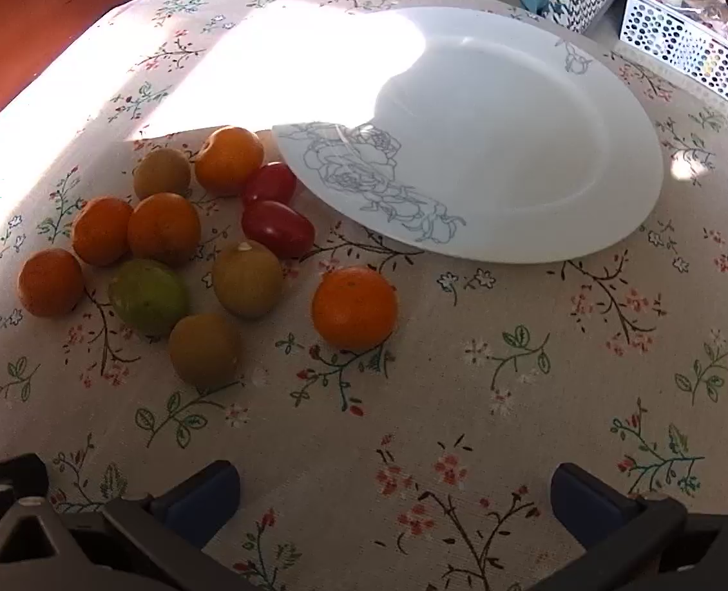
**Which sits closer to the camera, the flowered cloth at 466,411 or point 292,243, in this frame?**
the flowered cloth at 466,411

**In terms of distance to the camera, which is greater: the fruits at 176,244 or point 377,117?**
point 377,117

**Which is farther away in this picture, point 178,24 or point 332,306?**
point 178,24

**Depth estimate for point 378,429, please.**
158mm

